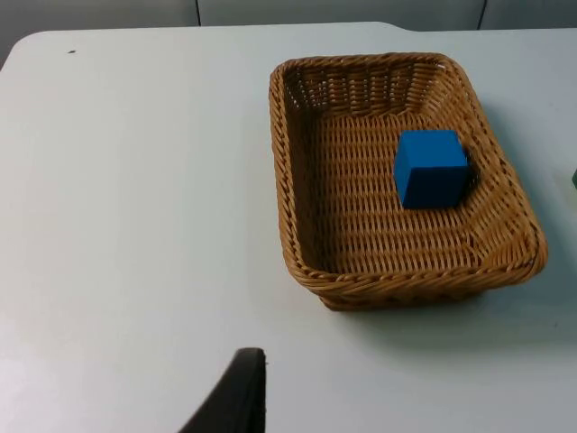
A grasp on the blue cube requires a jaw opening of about 2.8 inches.
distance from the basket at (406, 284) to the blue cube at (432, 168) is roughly 5.1 inches
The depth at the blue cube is 18.9 inches.
